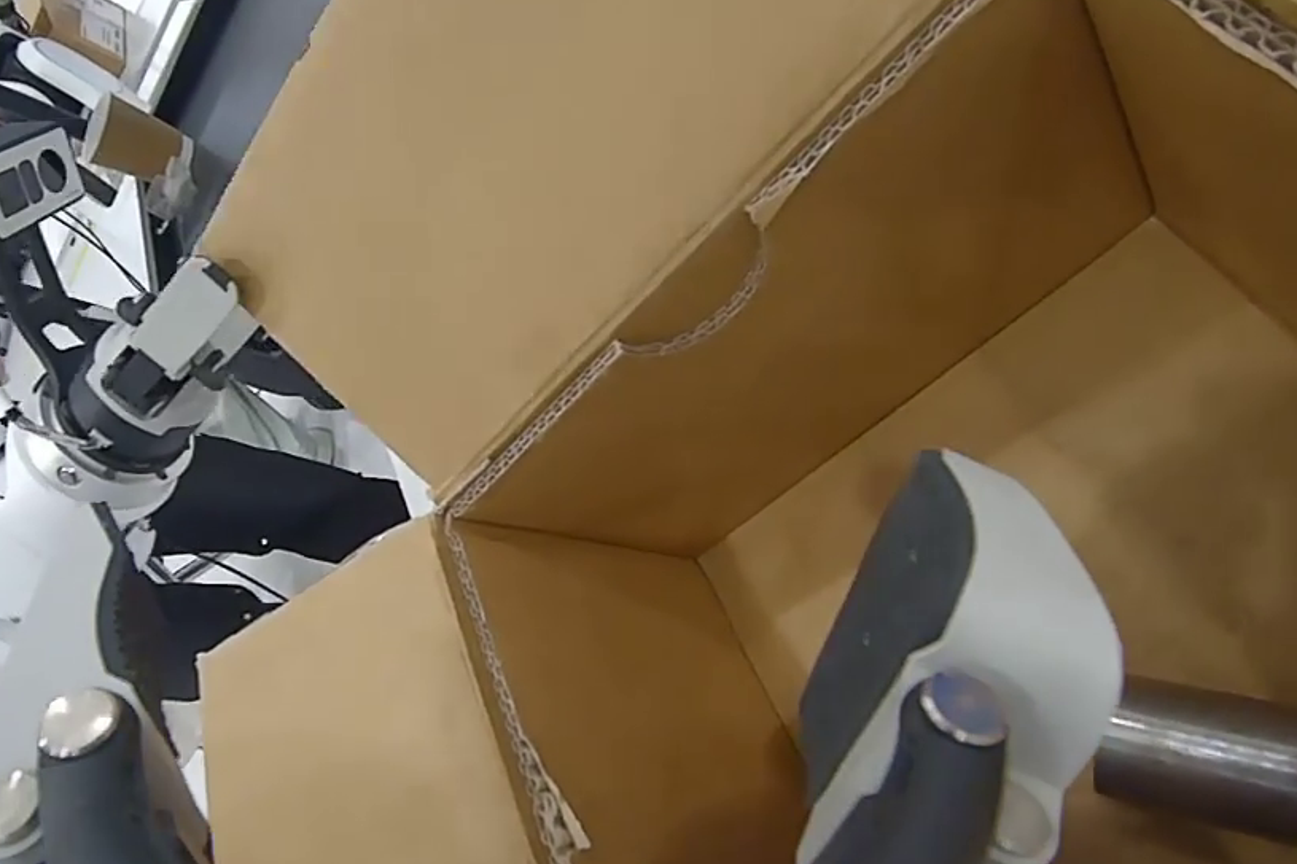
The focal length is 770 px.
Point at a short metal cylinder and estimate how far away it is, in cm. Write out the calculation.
Pixel: (1203, 764)
Edges: (1196, 820), (1228, 694)
Size in pixels = √((1228 − 1196)² + (820 − 694)²) = 130 px
Actual size ≈ 3.6 cm
Distance = focal length × actual size / size in pixels = 770 × 3.6 / 130 = 21.3 cm
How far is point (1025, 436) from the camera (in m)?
0.277
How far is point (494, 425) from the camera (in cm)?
25.1
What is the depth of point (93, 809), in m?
0.067
